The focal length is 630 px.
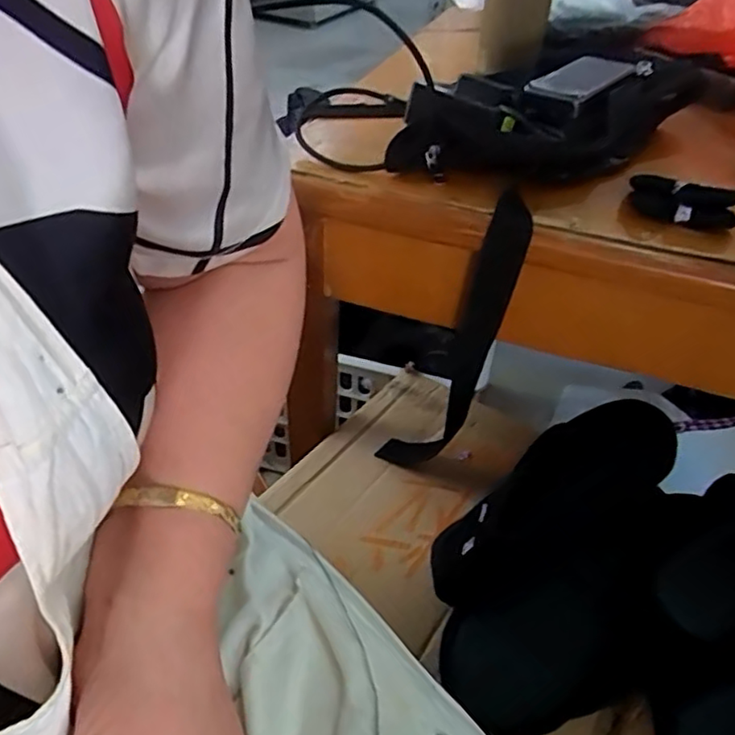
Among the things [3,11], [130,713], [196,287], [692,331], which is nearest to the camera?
[3,11]

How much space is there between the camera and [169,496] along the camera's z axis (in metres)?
0.267

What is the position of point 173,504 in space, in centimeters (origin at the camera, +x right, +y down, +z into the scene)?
(-8.1, 5.7, 26.5)

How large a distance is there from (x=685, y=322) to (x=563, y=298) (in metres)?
0.086

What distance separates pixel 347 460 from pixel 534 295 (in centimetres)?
27.7

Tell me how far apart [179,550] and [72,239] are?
13.5cm

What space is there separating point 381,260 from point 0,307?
0.383 metres

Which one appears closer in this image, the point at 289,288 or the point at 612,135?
the point at 289,288

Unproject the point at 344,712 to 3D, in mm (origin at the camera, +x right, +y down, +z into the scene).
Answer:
(-11, 170, 310)

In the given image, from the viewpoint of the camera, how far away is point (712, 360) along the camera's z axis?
470 mm

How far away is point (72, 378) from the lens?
0.174m

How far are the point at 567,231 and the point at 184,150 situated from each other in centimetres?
29.8

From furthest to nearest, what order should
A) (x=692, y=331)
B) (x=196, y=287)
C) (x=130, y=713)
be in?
(x=692, y=331), (x=196, y=287), (x=130, y=713)

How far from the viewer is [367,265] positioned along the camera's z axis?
52.3 cm

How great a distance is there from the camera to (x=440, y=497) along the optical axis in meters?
0.605

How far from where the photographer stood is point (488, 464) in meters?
0.633

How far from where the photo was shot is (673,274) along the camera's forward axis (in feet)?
1.402

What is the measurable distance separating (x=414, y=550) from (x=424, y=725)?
261 mm

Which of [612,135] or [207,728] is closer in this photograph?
[207,728]

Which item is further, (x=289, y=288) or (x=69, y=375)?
(x=289, y=288)

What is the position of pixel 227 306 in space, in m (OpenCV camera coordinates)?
(-0.067, -0.029, 0.305)

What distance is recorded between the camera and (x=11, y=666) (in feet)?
0.782

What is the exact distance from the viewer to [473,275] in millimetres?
481
